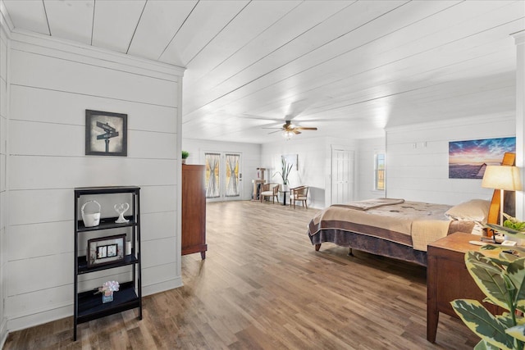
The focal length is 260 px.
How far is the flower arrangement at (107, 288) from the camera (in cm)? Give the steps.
Opposite edges: (98, 292), (117, 281)
Actual size ≈ 19.5 cm
Size in the image = √((117 − 98)² + (292 − 281)²) = 22 px
Distance = focal length × actual size / size in the image = 260 × 19.5 / 22 = 230.5 cm
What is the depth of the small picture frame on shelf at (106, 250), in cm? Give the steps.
Opposite edges: (87, 253), (125, 247)
Actual size ≈ 33.5 cm
Size in the image = √((125 − 87)² + (253 − 247)²) = 38 px
Distance = focal length × actual size / size in the image = 260 × 33.5 / 38 = 229.2 cm
